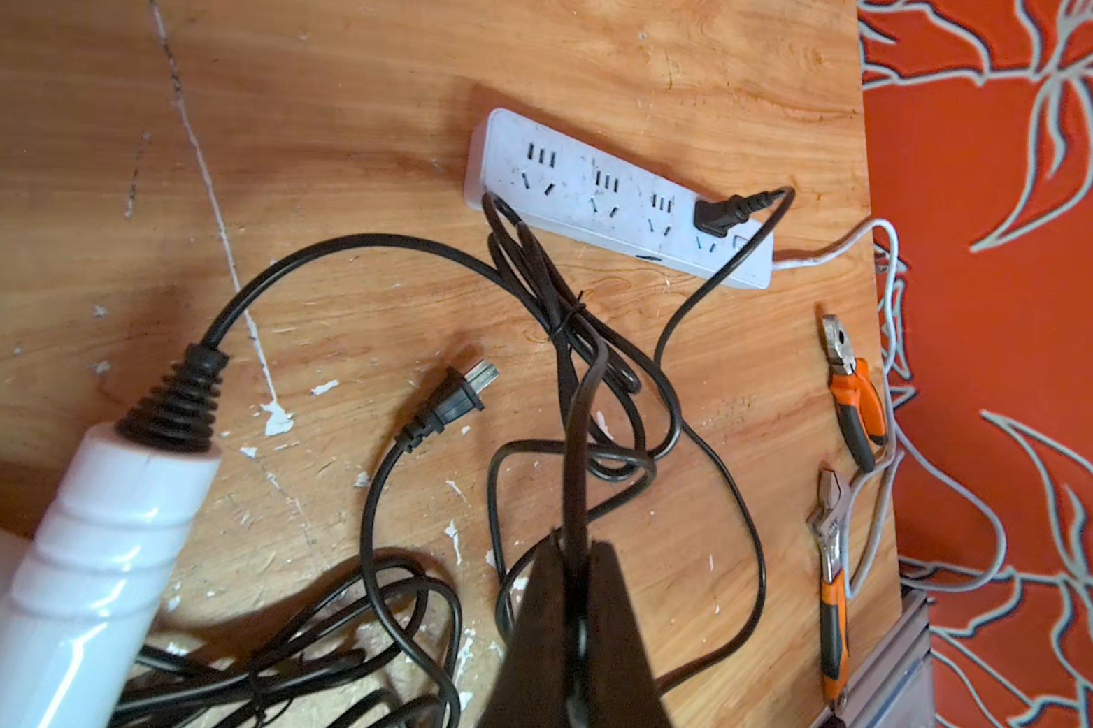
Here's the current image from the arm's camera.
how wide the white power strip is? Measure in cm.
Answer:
5.0 cm
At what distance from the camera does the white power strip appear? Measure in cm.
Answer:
25.2 cm
